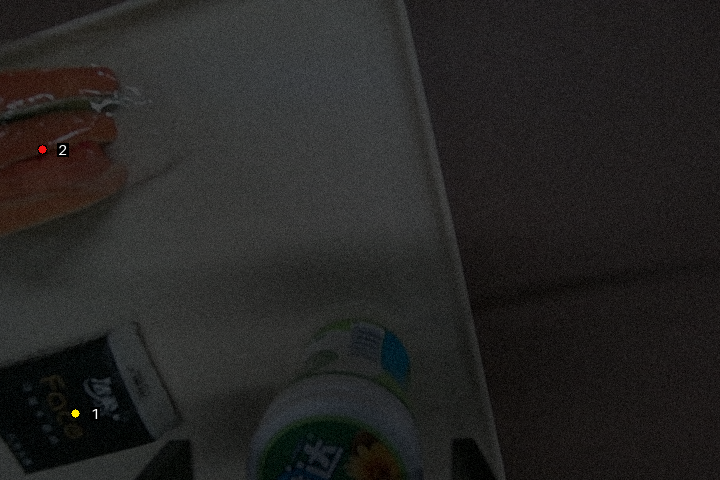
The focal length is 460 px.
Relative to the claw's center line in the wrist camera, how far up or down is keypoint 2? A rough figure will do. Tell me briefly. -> Estimate: 10 centimeters up.
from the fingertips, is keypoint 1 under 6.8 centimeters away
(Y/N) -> N
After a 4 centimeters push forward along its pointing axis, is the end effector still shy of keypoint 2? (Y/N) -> N
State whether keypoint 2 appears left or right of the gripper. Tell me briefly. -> Pretty sure it's left.
